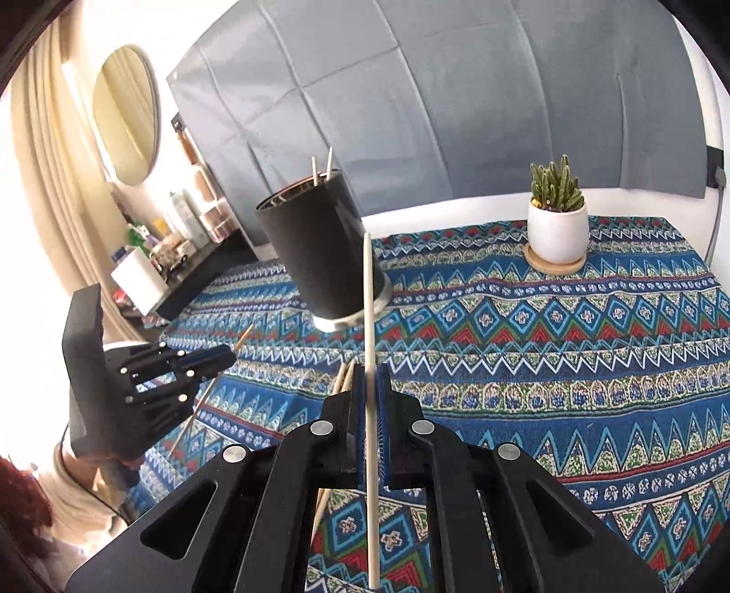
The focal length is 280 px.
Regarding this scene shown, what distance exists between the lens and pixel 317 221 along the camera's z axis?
0.264 metres

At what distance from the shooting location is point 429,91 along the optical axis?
0.354 meters

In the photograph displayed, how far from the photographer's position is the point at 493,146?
38.2cm

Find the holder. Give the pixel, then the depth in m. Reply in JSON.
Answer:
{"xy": [319, 256], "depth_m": 0.284}

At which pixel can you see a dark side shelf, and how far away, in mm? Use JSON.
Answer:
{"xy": [192, 278], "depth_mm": 627}

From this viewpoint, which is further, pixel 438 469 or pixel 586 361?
pixel 586 361

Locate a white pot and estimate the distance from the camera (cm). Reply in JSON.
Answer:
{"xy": [556, 227], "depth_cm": 23.3}

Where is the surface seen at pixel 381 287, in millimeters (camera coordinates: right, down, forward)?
(21, -19, 344)

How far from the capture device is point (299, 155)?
525 millimetres

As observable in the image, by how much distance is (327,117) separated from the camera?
446 millimetres

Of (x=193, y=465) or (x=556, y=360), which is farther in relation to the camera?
(x=193, y=465)

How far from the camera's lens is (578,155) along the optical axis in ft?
1.051

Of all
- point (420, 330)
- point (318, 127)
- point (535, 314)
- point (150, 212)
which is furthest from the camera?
point (150, 212)

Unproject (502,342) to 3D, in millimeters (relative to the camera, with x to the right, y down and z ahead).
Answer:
(126, 35, 232)

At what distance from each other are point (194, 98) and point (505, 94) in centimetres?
70.6

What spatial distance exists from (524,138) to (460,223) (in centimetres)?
20.2

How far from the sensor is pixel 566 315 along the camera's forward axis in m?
0.221

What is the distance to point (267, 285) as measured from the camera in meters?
0.518

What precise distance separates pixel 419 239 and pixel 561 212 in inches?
9.20

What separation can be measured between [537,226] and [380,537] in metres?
0.322
